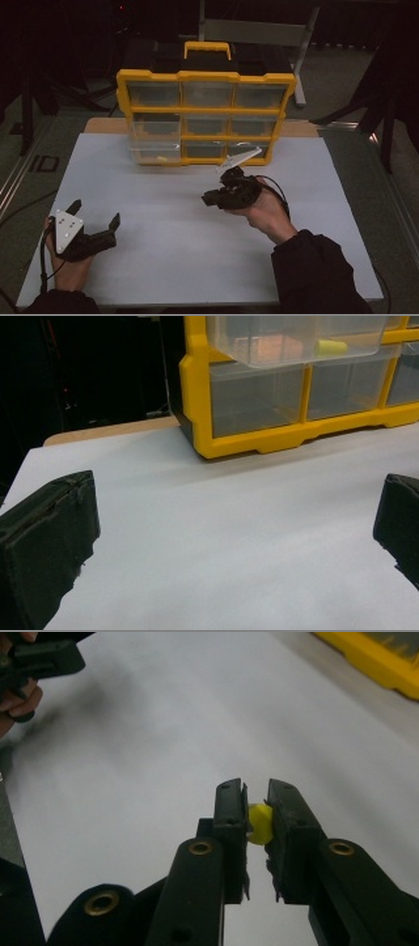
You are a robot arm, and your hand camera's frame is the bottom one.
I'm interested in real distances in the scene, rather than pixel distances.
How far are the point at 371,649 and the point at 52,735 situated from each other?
350 mm

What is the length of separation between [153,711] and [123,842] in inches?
5.84

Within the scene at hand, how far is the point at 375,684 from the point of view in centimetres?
26.3

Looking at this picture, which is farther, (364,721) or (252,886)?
(364,721)

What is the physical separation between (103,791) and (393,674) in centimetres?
29.1

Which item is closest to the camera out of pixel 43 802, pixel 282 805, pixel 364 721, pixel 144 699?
pixel 282 805

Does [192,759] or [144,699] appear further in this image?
[144,699]

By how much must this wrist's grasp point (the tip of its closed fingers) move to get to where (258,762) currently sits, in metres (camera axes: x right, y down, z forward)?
(0.030, -0.031, 0.149)

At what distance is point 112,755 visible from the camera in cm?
30.7

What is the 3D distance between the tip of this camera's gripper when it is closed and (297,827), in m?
0.04

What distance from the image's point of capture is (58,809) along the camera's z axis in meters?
0.29

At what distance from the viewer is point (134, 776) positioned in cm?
28.9

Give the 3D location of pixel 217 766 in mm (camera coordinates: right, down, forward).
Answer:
(8, -22, 270)

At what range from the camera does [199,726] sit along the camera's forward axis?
0.29m

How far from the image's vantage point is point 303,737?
0.851 ft

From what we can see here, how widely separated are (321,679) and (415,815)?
0.16 m

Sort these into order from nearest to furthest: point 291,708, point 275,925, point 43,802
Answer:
point 275,925
point 291,708
point 43,802

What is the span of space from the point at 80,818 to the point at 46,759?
0.10 meters

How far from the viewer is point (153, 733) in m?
0.31

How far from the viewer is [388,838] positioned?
20.6 centimetres

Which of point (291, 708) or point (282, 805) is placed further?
point (291, 708)

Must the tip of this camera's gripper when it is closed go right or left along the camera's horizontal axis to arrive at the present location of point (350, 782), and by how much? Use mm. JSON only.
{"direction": "right", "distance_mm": 102}

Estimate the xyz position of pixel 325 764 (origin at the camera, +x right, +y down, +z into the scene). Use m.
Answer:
(0.101, -0.021, 0.243)

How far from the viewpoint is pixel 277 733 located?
268 millimetres

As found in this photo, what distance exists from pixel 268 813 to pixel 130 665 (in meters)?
0.34

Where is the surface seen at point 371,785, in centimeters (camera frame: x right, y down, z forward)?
(13.3, -0.3, 22.5)

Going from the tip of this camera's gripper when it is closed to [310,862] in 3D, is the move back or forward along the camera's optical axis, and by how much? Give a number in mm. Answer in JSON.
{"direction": "back", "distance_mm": 36}
